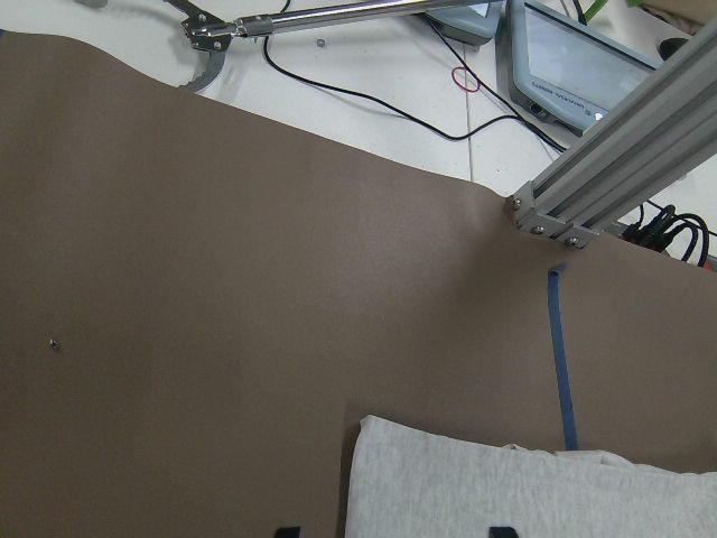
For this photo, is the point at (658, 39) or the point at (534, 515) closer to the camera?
It looks like the point at (534, 515) is nearer.
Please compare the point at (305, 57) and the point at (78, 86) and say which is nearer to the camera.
The point at (78, 86) is nearer the lens.
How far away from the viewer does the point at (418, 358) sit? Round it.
The point at (418, 358) sits about 32 centimeters away.
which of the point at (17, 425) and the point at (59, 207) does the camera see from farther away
The farther one is the point at (59, 207).
